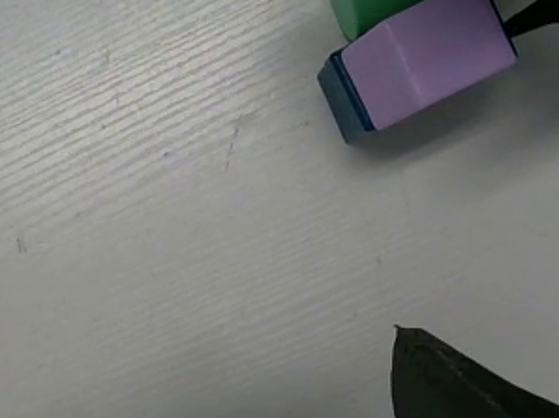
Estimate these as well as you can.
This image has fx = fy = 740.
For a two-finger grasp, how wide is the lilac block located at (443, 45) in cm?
~2.8 cm
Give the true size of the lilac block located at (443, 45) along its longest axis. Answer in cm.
~4.8 cm
